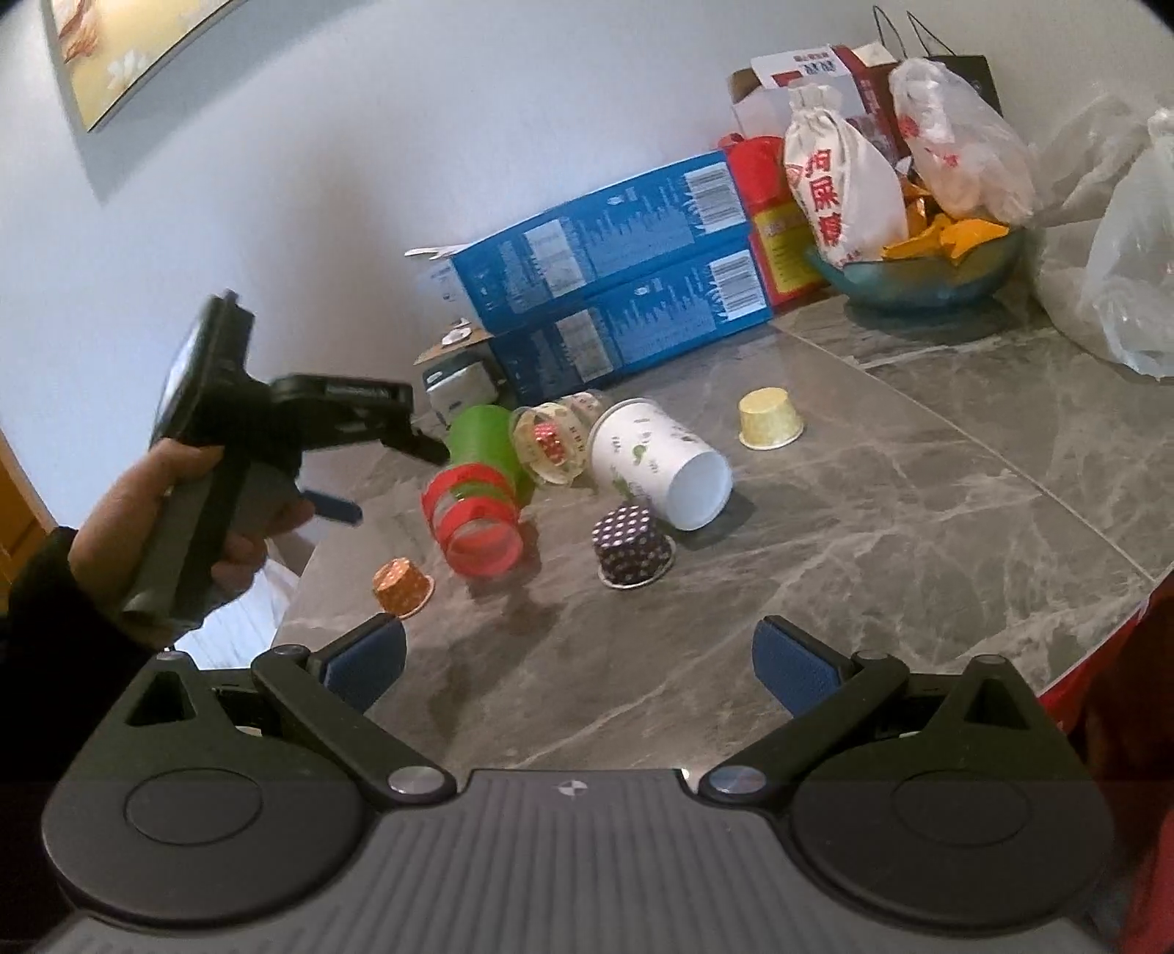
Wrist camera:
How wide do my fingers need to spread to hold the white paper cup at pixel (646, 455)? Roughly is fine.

5cm

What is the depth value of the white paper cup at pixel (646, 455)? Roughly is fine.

33cm

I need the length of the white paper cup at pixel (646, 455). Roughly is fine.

10cm

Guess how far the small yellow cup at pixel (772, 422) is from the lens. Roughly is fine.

36cm

